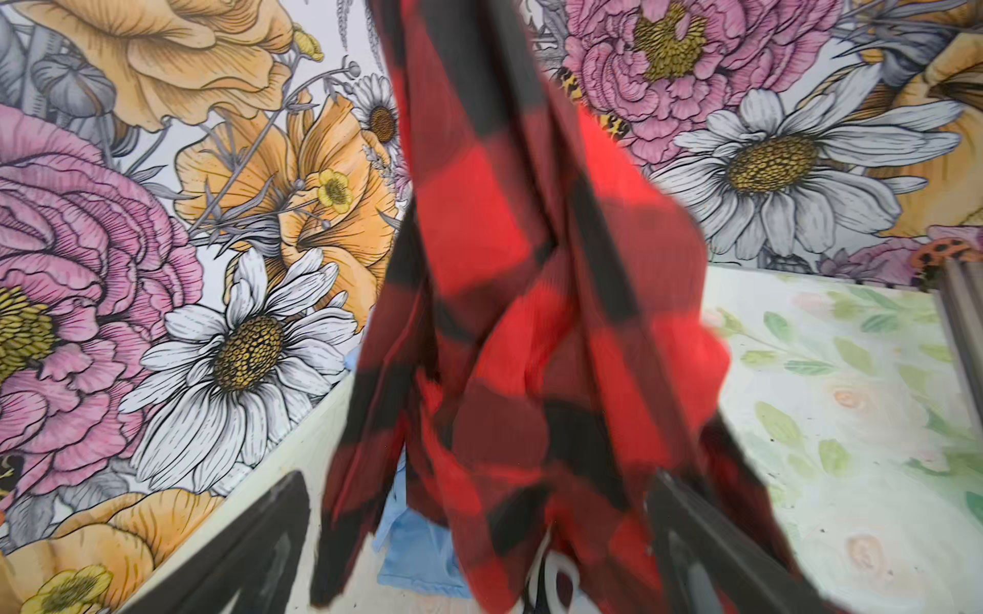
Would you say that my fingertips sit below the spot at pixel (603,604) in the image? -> No.
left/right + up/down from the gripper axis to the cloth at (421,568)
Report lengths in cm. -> Move the gripper 5.7 centimeters left and 29.8 centimeters down.
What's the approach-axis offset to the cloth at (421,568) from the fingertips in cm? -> 13.6 centimeters from the fingertips.
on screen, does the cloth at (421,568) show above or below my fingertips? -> The cloth at (421,568) appears below the fingertips in the image.
